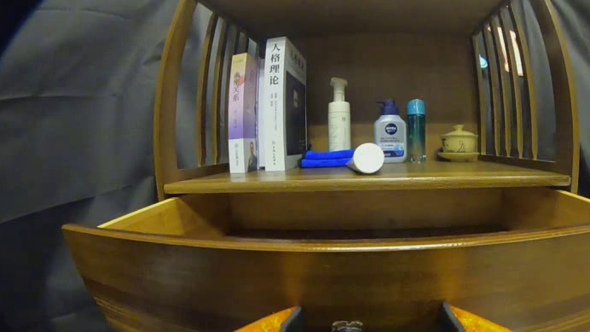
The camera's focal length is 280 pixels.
* **dist the surface at x=465, y=16 to the drawer located at x=369, y=282 (centimeters):** 61.9
* **the surface at x=169, y=97 camera distance (centimeters):** 37.8
* **deeper of the drawer located at x=369, y=282 and the surface at x=563, y=214:** surface at x=563, y=214
* **the countertop located at x=523, y=177 distance to camera (centimeters):** 23.4
